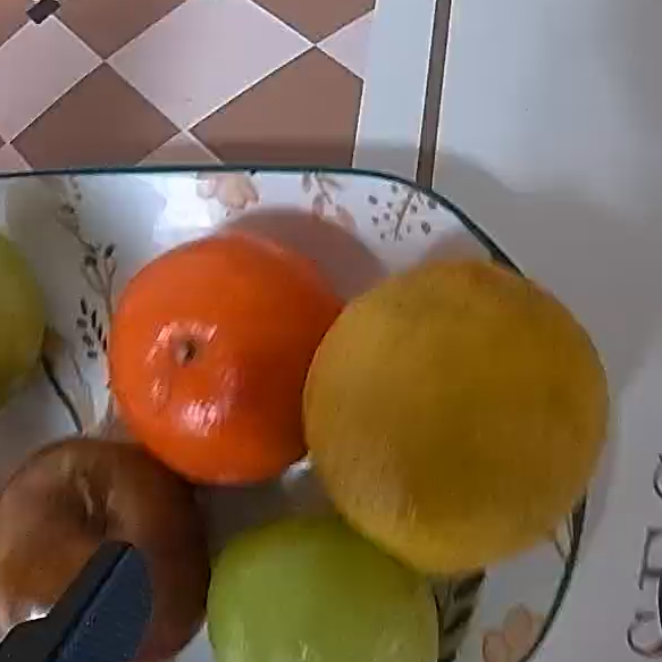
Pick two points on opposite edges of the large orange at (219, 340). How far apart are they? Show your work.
True size ≈ 5.9 cm
Opposite edges: (185, 476), (246, 234)
Size in pixels = √((246 - 185)² + (476 - 234)²) = 250 px
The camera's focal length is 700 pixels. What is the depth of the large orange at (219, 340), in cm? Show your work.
Distance = focal length · true size / size in pixels = 700 · 5.9 / 250 = 16.5 cm
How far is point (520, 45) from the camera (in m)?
0.196
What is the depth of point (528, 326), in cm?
12.5
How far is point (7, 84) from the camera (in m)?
0.234
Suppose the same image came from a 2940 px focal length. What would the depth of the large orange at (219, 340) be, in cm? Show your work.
Distance = focal length · true size / size in pixels = 2940 · 5.9 / 250 = 69.4 cm
